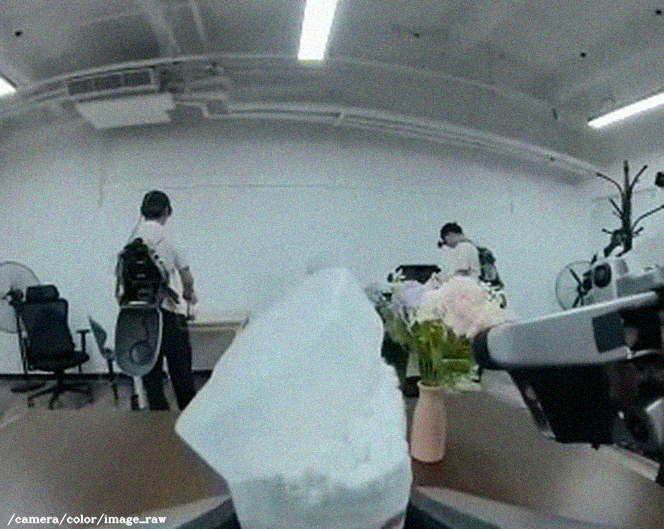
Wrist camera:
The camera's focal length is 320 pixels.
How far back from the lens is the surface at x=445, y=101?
11.8 feet
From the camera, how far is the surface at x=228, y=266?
10.5 feet
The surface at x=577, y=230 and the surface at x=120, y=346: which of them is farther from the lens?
the surface at x=577, y=230
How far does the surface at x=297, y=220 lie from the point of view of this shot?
11.0 feet
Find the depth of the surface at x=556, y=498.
1.0 feet
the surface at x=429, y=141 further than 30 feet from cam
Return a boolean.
false
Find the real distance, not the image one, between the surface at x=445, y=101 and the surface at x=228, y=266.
10.1 feet
